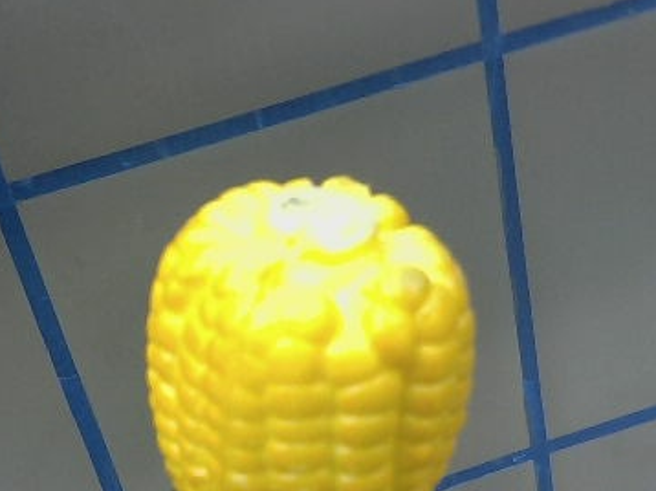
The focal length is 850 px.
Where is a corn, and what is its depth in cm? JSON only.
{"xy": [314, 319], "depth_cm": 10.7}
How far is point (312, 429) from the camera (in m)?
0.111
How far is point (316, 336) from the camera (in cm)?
10.7
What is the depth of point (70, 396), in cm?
41.7
